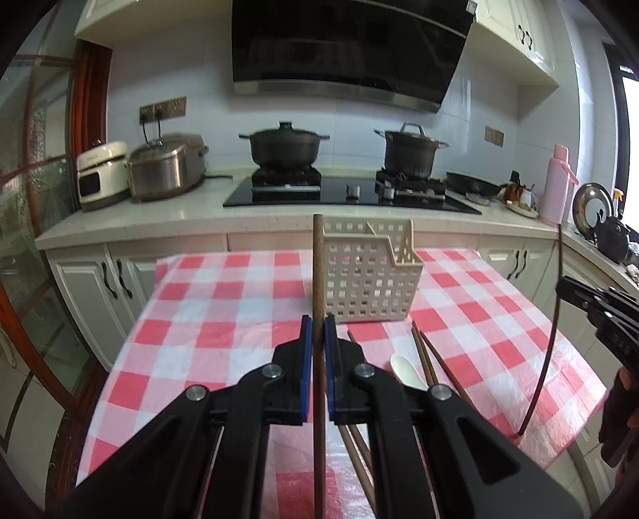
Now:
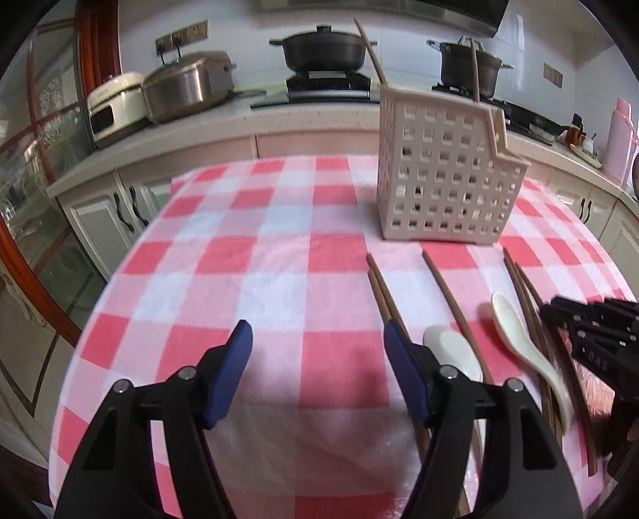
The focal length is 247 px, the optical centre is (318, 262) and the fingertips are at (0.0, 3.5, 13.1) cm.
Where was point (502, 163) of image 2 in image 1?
[401, 268]
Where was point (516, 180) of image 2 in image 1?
[415, 275]
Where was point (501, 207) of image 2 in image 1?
[405, 295]
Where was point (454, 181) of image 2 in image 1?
[366, 284]
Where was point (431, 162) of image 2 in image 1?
[349, 275]
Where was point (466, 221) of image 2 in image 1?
[378, 308]
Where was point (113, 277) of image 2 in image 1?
[126, 344]
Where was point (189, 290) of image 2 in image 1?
[194, 359]
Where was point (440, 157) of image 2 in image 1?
[355, 272]
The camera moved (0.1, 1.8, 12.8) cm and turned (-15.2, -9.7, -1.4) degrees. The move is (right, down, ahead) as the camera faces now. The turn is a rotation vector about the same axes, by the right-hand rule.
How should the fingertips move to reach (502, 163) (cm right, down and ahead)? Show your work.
In image 1: (401, 268)
Lens distortion: too large to triangulate
Depth by eye ≈ 16.3 cm
Right of the camera ≈ 16.5 cm
Down from the camera ≈ -8.9 cm
From the fingertips = (right, down, depth) - fingertips = (16.5, -8.9, 16.3) - (0.0, 3.5, 13.1) = (16.5, -12.4, 3.2) cm
Between the fingers? no
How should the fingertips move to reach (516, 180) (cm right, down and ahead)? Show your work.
In image 1: (415, 275)
Lens distortion: too large to triangulate
Depth by eye ≈ 17.0 cm
Right of the camera ≈ 19.0 cm
Down from the camera ≈ -7.9 cm
From the fingertips = (right, down, depth) - fingertips = (19.0, -7.9, 17.0) - (0.0, 3.5, 13.1) = (19.0, -11.4, 3.9) cm
Between the fingers? no
